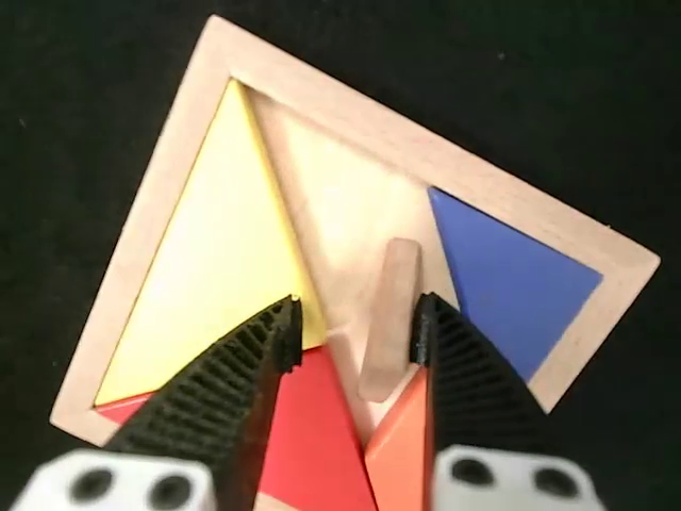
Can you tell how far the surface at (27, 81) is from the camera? 125 mm
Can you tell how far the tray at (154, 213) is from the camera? 128 mm
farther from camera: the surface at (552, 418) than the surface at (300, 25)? yep
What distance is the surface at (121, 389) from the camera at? 140 mm
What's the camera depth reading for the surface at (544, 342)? 131 mm
